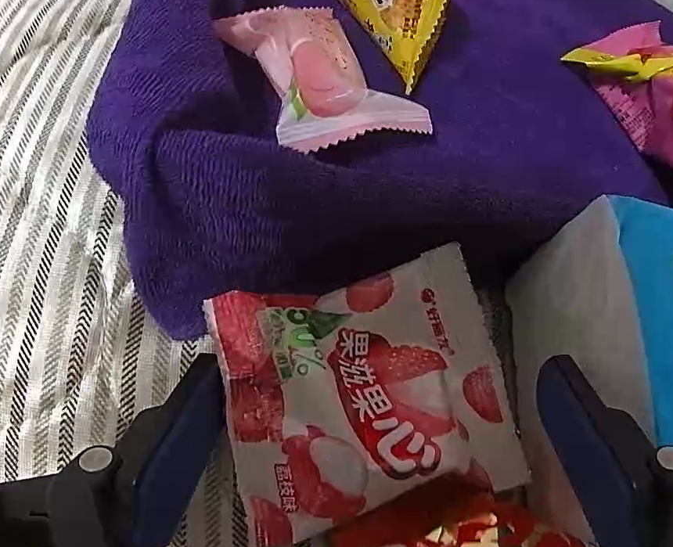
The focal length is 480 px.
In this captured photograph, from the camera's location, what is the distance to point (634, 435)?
7.5cm

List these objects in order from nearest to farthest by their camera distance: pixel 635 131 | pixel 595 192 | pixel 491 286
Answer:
pixel 491 286 → pixel 595 192 → pixel 635 131

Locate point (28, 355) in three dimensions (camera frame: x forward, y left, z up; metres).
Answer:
(0.112, 0.086, -0.024)

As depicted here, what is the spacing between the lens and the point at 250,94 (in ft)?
0.49

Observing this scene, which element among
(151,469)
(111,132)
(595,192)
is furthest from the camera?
(595,192)

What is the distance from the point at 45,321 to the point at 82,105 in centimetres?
7.7

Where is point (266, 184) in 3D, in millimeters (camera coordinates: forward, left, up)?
(108, 16, 20)

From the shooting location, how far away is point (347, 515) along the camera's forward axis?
4.21 inches

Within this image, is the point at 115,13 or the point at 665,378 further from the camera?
the point at 115,13

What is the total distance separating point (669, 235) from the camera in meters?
0.11

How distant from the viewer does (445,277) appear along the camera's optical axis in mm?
125

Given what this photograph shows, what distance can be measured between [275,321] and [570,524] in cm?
9.6

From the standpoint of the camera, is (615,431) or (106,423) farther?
(106,423)

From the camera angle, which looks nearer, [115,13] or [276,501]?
[276,501]

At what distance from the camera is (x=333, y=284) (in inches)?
5.14

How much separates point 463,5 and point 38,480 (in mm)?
255

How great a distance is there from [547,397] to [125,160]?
4.37 inches

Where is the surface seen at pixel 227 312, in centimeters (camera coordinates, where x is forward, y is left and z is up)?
(11.4, 2.6, -1.0)

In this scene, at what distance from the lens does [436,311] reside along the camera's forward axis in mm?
122

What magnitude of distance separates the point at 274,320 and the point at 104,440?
0.06 metres

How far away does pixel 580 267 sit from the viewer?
0.12 metres

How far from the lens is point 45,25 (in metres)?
0.15
